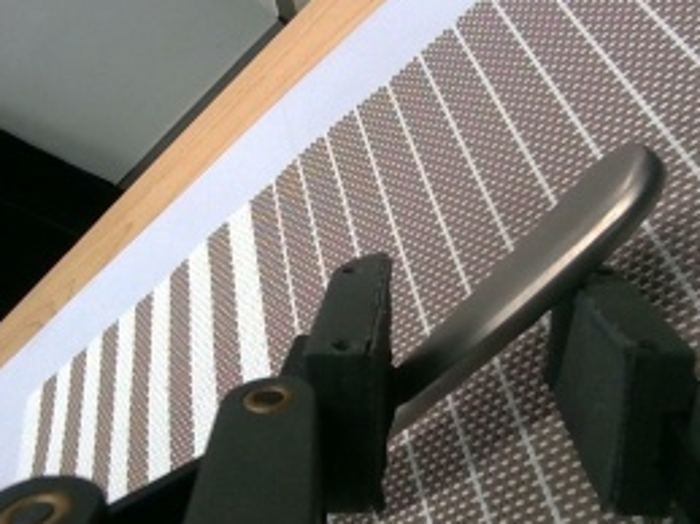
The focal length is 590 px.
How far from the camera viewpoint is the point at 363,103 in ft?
0.610

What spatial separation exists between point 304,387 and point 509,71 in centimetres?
11.0

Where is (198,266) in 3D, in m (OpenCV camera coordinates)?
(-0.053, 0.002, 0.218)

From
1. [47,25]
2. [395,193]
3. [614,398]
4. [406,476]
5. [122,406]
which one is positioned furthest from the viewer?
[47,25]

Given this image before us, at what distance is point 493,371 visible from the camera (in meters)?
0.118

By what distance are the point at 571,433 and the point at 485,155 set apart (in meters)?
0.080

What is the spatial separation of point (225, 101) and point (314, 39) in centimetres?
6.3

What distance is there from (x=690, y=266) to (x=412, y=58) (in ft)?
0.360

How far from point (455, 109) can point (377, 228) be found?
3.8cm

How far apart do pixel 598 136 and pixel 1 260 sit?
1530 mm

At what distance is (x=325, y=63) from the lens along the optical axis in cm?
21.2

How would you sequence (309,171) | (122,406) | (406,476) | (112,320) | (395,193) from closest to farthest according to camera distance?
(406,476) < (395,193) < (309,171) < (122,406) < (112,320)

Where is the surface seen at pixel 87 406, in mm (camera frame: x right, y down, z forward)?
(-99, 55, 235)

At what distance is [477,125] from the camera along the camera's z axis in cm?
14.8

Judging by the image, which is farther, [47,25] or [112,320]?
[47,25]

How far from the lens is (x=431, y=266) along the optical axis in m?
0.141

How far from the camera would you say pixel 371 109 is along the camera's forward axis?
0.182m

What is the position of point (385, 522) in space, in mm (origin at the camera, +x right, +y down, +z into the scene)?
(8, 55, 122)

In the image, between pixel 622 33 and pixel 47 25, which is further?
pixel 47 25

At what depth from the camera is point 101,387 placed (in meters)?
0.233

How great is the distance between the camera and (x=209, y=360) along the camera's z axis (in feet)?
0.622

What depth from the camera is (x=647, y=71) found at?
120 mm

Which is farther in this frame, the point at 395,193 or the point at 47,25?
the point at 47,25
